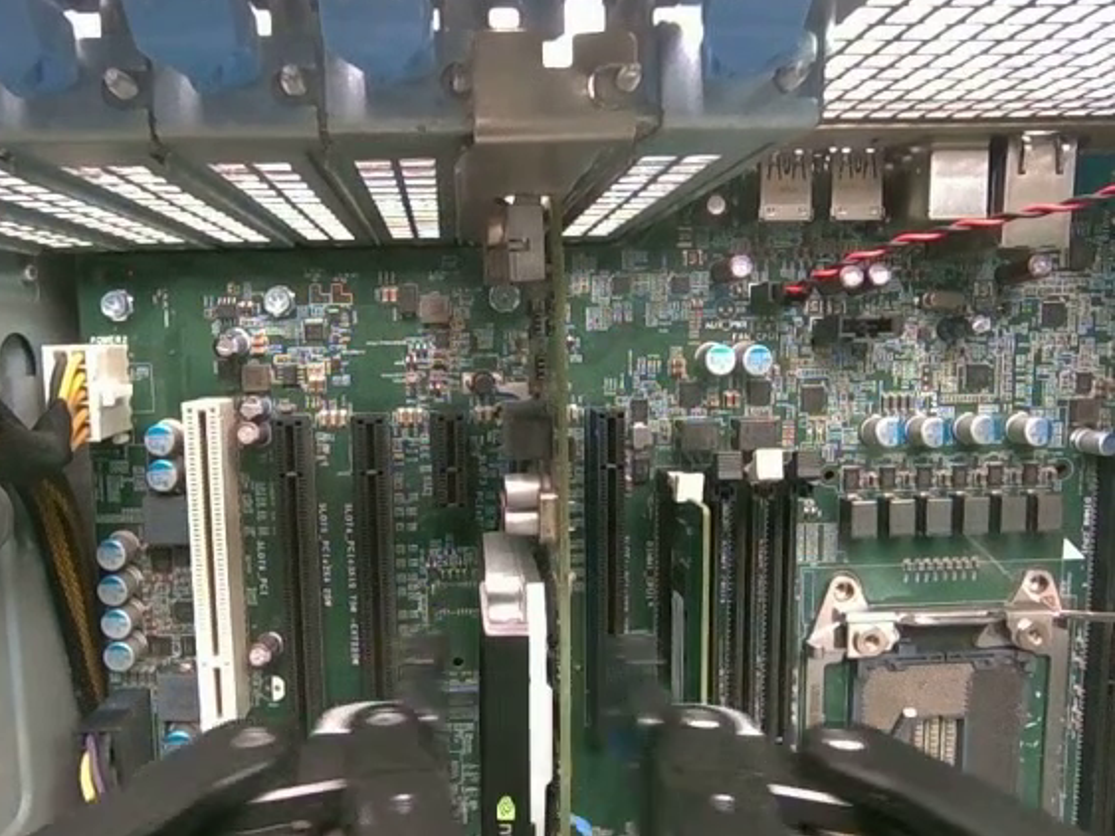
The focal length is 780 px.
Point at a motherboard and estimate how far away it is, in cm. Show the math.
Pixel: (830, 490)
Edge pixels: (103, 570), (1094, 484)
Size in pixels = sqrt((1094 - 103)^2 + (570 - 484)^2) = 995 px
True size: about 27.1 cm
Depth = focal length * true size / size in pixels = 780 * 27.1 / 995 = 21.2 cm
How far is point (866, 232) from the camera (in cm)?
20.5
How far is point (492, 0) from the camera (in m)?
0.091
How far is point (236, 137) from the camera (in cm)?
9.6
